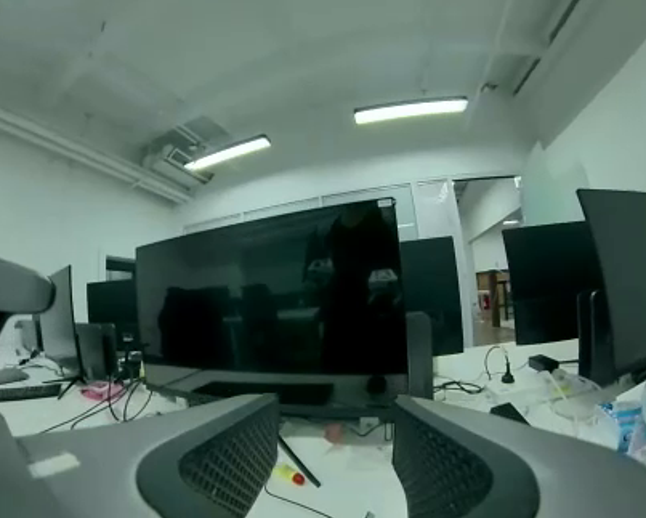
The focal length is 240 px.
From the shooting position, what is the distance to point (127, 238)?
9.432 feet

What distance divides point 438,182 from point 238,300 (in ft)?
9.82

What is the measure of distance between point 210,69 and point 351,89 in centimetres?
168.9

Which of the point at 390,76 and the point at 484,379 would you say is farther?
the point at 390,76

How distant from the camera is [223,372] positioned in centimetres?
42.8

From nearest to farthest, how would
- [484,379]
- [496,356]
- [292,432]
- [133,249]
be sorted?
[292,432] → [484,379] → [496,356] → [133,249]

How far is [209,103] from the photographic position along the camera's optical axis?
8.632ft

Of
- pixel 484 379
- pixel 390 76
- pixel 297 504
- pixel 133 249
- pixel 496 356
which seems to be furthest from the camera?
pixel 133 249

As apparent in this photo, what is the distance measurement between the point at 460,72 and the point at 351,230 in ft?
11.28

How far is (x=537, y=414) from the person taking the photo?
0.35 metres

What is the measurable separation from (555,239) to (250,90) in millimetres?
3190

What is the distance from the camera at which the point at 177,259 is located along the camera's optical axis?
482 mm

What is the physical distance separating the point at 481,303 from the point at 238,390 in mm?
3397

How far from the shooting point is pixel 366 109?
220.9cm

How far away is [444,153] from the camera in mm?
2760

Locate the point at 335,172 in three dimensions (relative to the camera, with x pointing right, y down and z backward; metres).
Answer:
(0.162, -1.141, -3.105)

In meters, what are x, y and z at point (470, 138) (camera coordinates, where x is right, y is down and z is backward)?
(1.885, -1.603, -2.686)

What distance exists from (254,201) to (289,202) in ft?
1.83

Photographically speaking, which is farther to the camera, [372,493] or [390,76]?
[390,76]

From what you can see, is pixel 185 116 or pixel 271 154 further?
pixel 271 154

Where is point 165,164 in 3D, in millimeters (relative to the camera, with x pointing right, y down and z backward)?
(-2161, -1332, -2948)

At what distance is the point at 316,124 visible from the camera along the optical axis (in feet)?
10.59

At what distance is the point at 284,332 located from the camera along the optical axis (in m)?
0.40
